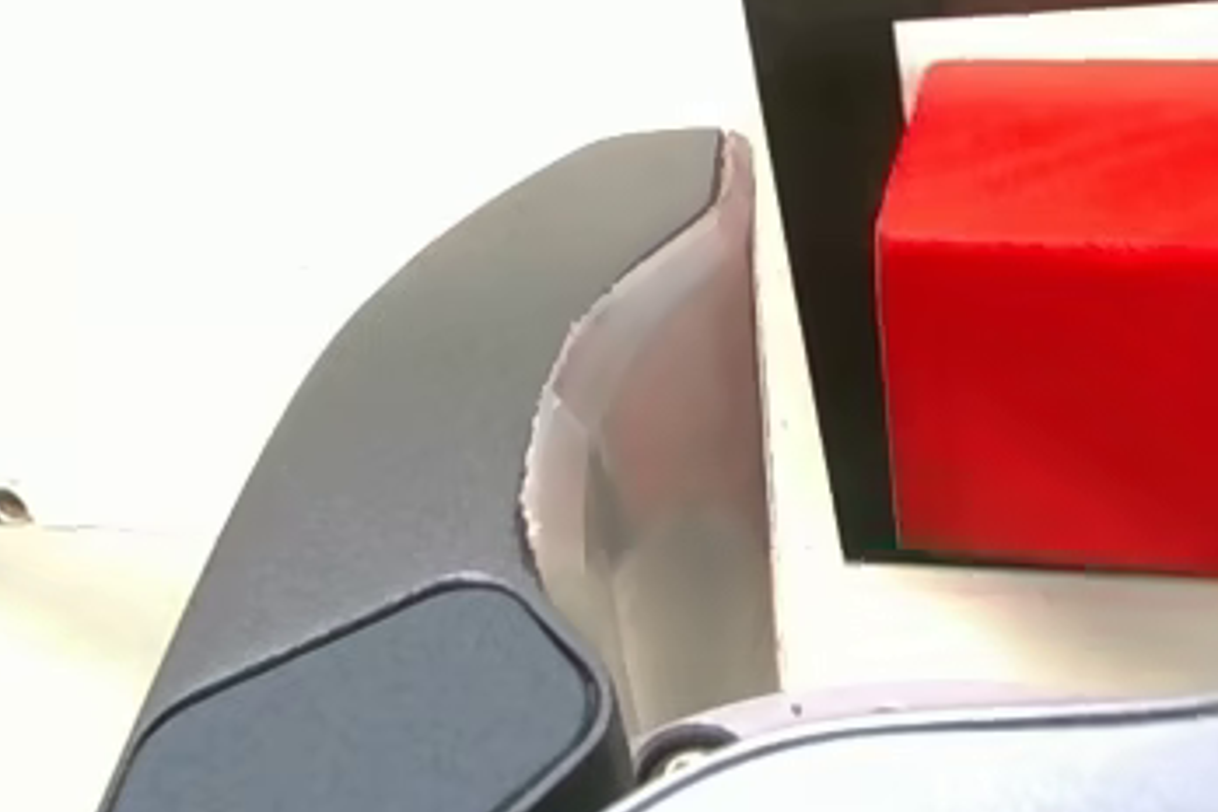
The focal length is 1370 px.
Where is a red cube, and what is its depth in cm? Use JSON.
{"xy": [1093, 243], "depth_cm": 12.7}
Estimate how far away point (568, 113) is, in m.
0.180
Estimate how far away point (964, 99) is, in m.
0.153
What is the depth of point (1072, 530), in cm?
14.4
